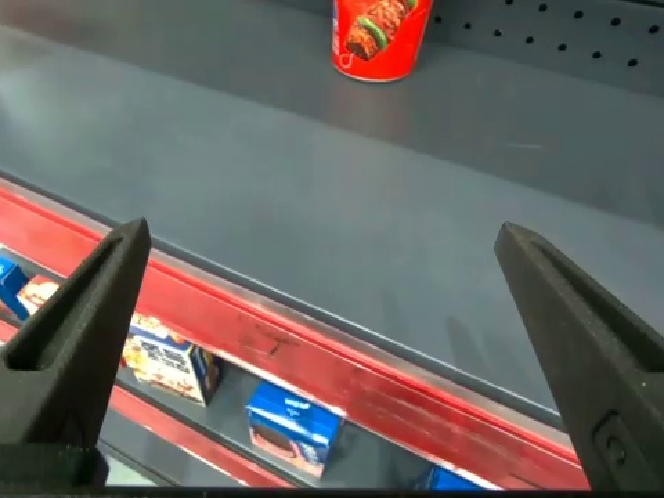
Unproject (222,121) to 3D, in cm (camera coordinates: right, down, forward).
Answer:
(-7.7, -8.9, 31.2)

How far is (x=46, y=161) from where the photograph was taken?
0.901ft

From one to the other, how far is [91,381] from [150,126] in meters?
0.258

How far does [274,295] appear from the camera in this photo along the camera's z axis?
231 mm

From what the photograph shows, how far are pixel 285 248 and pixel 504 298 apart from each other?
0.386 ft

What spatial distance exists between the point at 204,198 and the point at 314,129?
96mm

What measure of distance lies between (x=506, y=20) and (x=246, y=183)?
253 millimetres

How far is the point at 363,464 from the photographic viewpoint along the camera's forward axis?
1.729 feet

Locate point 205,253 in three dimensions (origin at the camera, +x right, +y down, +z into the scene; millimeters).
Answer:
(-69, 3, 242)

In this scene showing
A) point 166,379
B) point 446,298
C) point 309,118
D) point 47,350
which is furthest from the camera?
point 166,379

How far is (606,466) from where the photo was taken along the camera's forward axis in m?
0.086

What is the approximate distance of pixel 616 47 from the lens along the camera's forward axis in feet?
1.191

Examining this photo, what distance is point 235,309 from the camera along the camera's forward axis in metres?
0.241

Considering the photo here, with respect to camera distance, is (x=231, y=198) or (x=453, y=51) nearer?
(x=231, y=198)

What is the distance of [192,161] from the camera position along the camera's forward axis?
0.286 m

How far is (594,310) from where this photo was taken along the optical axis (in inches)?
3.83

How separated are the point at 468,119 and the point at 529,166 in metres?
0.056

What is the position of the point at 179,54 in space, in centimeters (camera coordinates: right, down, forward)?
(-12.3, -15.7, 35.5)

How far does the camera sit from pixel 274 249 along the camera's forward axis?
0.249m

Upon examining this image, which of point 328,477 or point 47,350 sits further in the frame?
point 328,477

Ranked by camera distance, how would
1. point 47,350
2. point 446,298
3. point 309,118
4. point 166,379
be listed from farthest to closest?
point 166,379 > point 309,118 > point 446,298 > point 47,350

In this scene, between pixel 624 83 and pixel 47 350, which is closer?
pixel 47 350

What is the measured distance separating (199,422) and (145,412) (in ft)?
0.257
